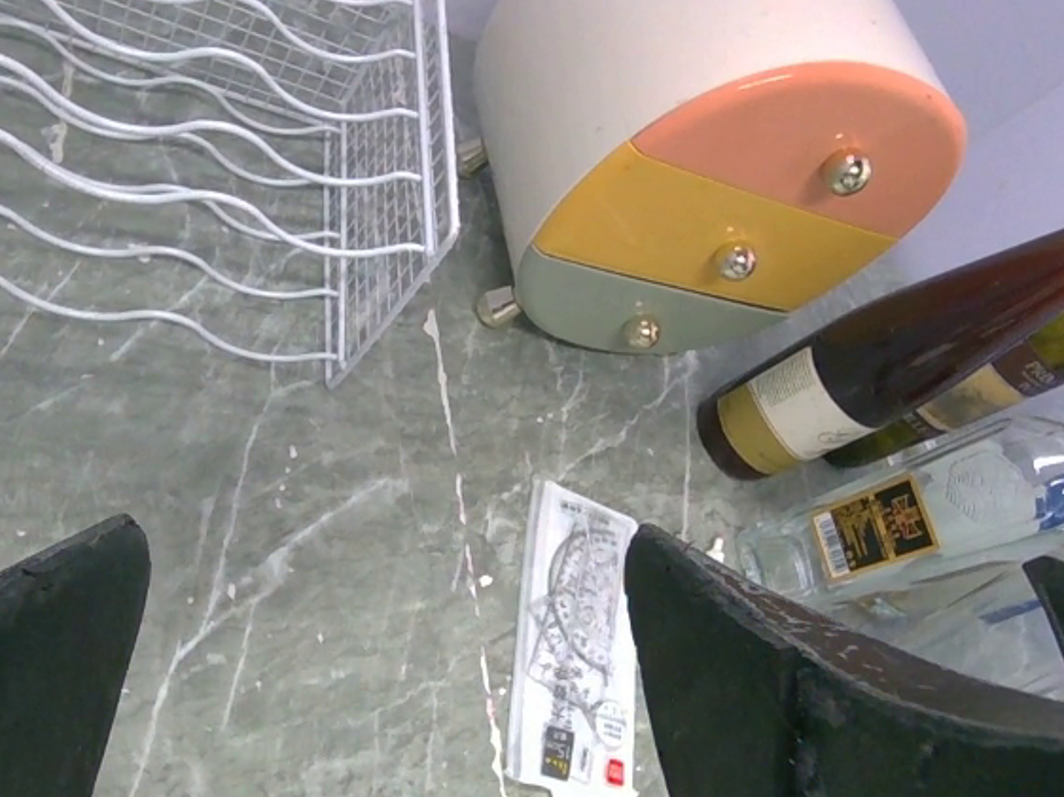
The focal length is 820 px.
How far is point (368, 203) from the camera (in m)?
0.450
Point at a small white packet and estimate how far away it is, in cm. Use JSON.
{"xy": [572, 703], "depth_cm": 44.8}
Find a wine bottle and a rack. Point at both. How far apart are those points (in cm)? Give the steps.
Wine bottle: at (869, 368), depth ~ 49.3 cm
Rack: at (300, 186), depth ~ 50.6 cm
Difference across the image ~ 36.5 cm
Depth difference = 50.6 - 49.3 = 1.3 cm
Distance = sqrt(difference across the image**2 + depth difference**2) = sqrt(36.5**2 + 1.3**2) = 36.5 cm
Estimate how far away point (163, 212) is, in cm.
45.3
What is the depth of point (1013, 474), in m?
0.426
